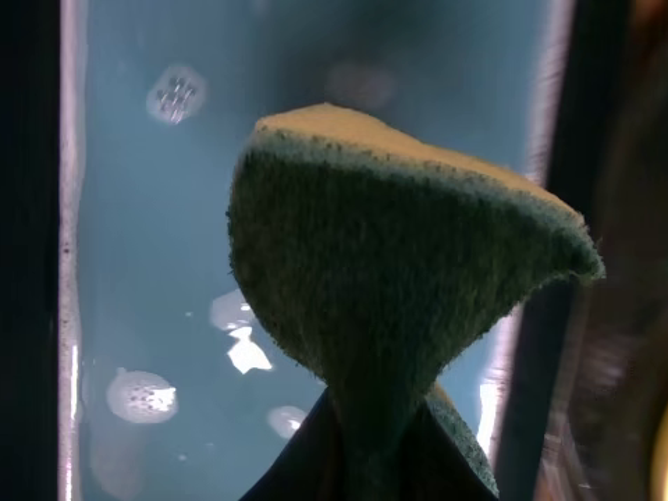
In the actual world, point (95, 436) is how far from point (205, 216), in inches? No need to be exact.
About 4 inches, straight-line.
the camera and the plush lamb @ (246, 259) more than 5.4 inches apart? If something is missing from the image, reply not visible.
not visible
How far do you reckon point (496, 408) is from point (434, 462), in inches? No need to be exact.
Just about 6 inches.
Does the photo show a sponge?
Yes.
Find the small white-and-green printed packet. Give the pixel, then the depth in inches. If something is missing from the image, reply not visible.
not visible
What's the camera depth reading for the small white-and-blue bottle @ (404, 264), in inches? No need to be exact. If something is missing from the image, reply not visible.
not visible
